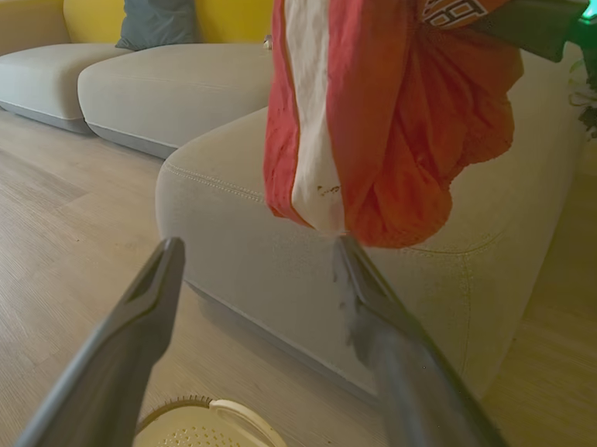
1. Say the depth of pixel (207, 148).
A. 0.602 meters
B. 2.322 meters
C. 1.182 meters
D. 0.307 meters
A. 0.602 meters
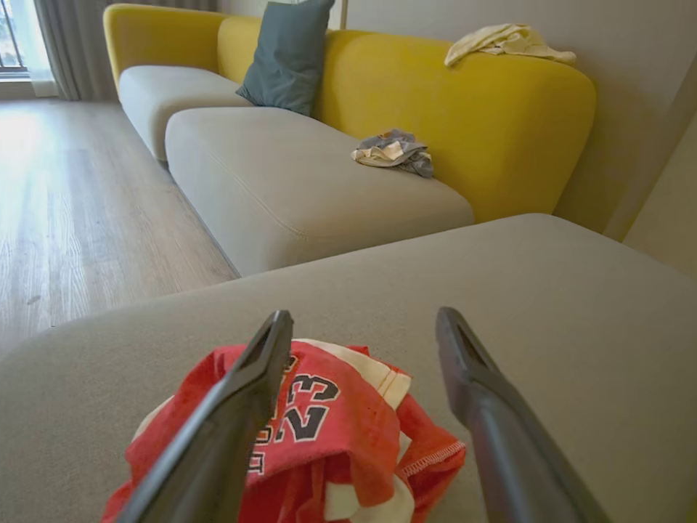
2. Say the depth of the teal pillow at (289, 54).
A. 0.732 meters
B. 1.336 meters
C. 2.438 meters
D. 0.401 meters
B. 1.336 meters
